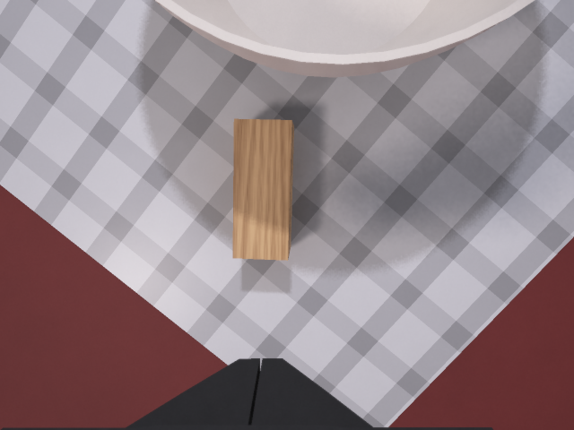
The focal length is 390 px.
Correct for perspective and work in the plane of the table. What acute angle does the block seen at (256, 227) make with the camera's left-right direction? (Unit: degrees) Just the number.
88
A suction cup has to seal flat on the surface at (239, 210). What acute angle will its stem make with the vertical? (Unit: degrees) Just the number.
0
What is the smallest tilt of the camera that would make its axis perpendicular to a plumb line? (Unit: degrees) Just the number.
82
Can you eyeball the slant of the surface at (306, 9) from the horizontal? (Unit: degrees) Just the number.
0
